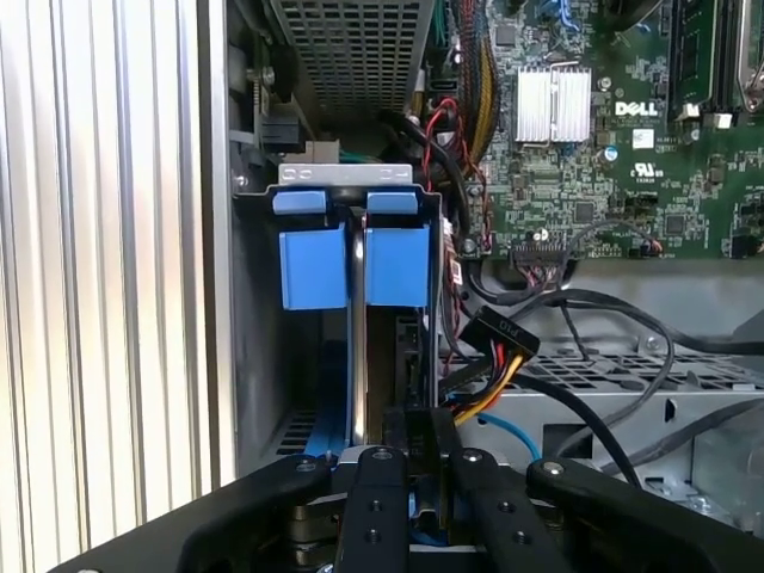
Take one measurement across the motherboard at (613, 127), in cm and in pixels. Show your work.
Real size ≈ 13.5 cm
Edges: (613, 34), (613, 256)
Size in pixels = 256 - 34 = 222 px
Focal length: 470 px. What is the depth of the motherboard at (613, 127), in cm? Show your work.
Distance from the camera = focal length × real size / size in pixels = 470 × 13.5 / 222 = 28.6 cm
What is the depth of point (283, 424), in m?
0.24
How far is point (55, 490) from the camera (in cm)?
32.7
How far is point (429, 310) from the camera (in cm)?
16.4
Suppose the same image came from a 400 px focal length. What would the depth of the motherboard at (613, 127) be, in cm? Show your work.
Distance from the camera = focal length × real size / size in pixels = 400 × 13.5 / 222 = 24.3 cm
